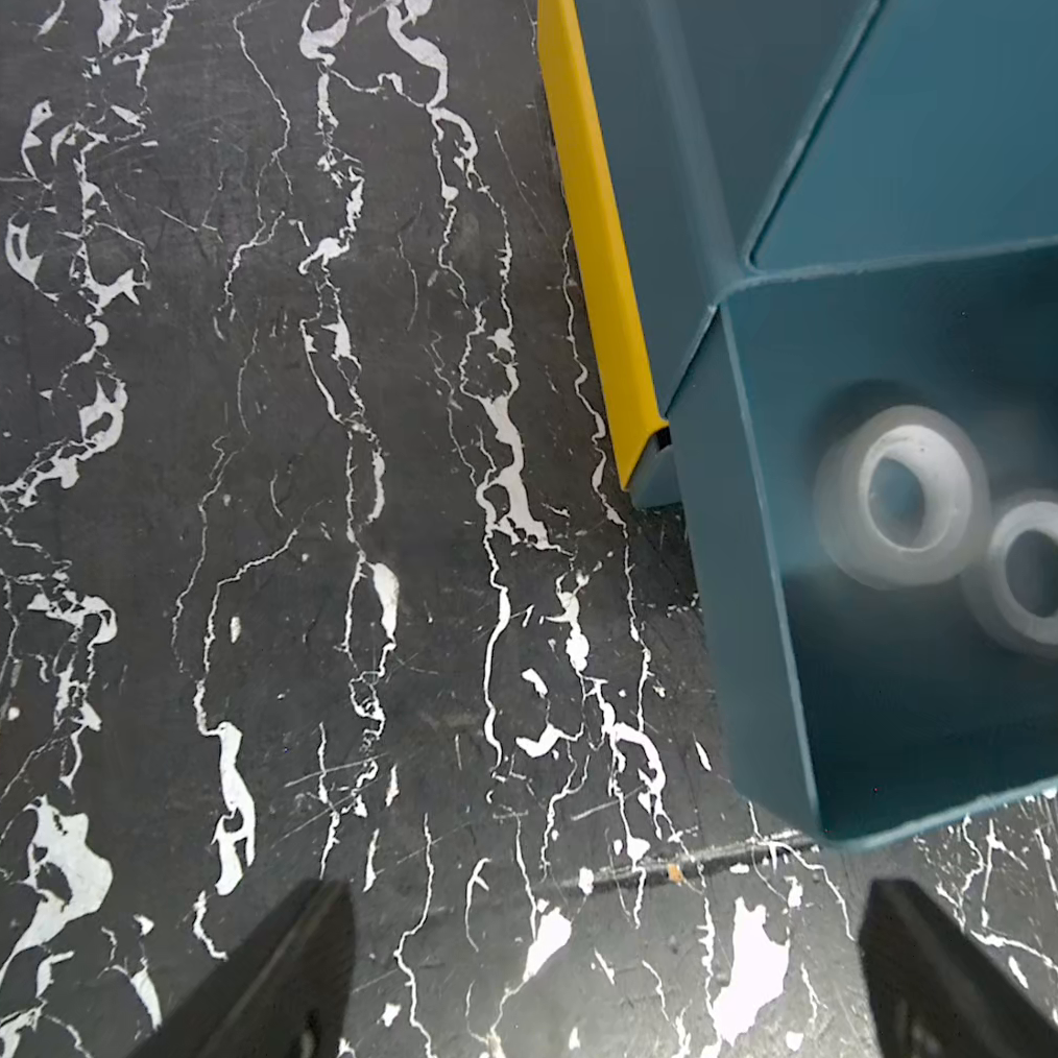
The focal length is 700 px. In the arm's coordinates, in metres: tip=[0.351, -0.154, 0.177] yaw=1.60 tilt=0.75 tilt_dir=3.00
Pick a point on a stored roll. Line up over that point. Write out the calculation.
Stored roll: at (896, 551)
Where the gripper would land: (544, 798)
Error right in the picture: about 0.093 m
Error up in the picture: about 0.067 m
Picture right, in the arm's axes = (cos(yaw), sin(yaw)) = (cos(1.60), sin(1.60)) = (-0.029, 1.000)
Picture up, in the arm's axes = (-sin(yaw), cos(yaw)) = (-1.000, -0.029)
Move = error right * picture right + error up * picture up = 0.093 * (-0.029, 1.000) + 0.067 * (-1.000, -0.029) = (-0.070, 0.091) m
New position = tip + move = (0.351, -0.154) + (-0.070, 0.091) = (0.281, -0.063) m
Length of the move = sqrt((-0.070)^2 + 0.091^2) = 0.115 m
Lined up before moving (within 0.02 m)? 0.115 >= 0.02, so no
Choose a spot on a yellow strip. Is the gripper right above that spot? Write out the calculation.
Yellow strip: at (597, 225)
Where the gripper would land: (544, 798)
Error right in the picture: about 0.010 m
Error up in the picture: about 0.177 m
Picture right, in the arm's axes = (cos(yaw), sin(yaw)) = (cos(1.60), sin(1.60)) = (-0.029, 1.000)
Picture up, in the arm's axes = (-sin(yaw), cos(yaw)) = (-1.000, -0.029)
Move = error right * picture right + error up * picture up = 0.010 * (-0.029, 1.000) + 0.177 * (-1.000, -0.029) = (-0.177, 0.005) m
New position = tip + move = (0.351, -0.154) + (-0.177, 0.005) = (0.174, -0.149) m
Length of the move = sqrt((-0.177)^2 + 0.005^2) = 0.177 m
Lined up (within 0.02 m)? 0.177 >= 0.02, so no
